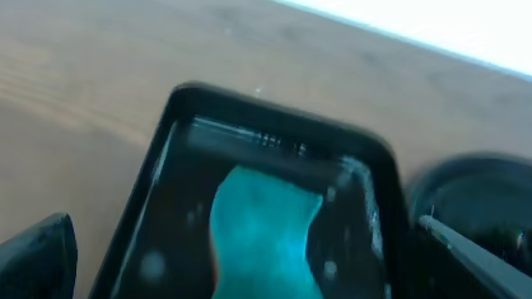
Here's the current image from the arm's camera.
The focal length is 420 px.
Can you confirm the green sponge located at 262,210 lies to the right of the end effector? -> yes
Tool tip moves 80 millimetres along its heading. Still short of the green sponge located at 262,210 afterwards? -> yes
